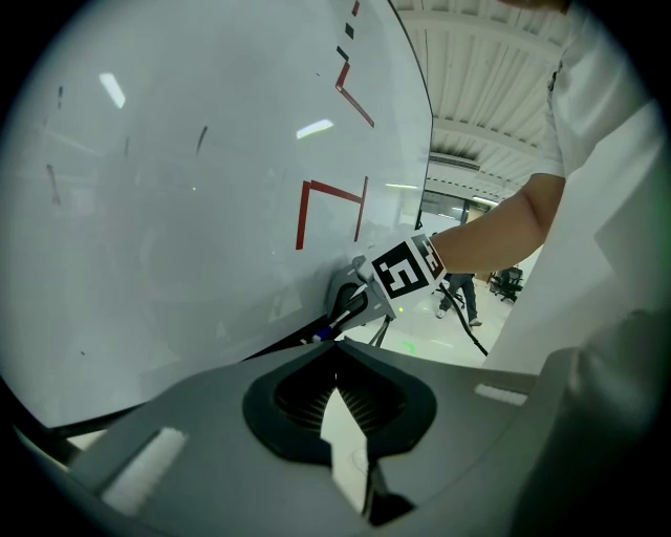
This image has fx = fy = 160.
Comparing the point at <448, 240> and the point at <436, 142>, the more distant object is the point at <436, 142>.
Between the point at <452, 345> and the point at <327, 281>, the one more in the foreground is the point at <327, 281>.
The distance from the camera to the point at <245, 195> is 11.7cm.
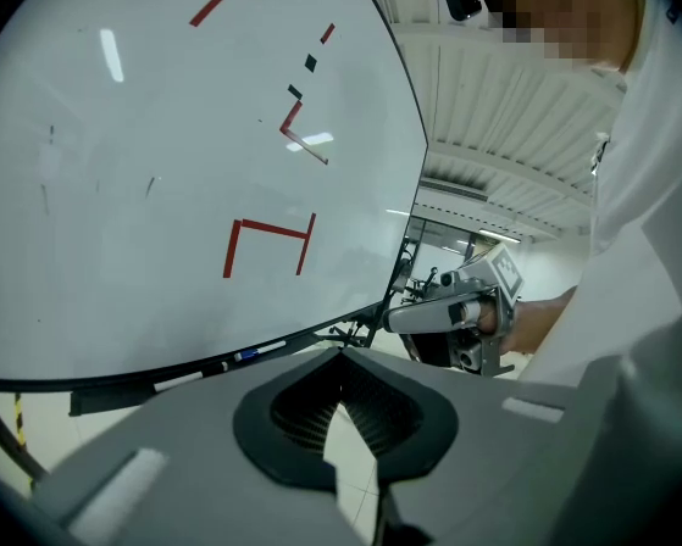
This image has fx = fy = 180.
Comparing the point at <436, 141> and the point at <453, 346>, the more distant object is the point at <436, 141>.
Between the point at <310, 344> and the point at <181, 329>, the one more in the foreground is the point at <181, 329>.
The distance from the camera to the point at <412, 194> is 81.5cm.
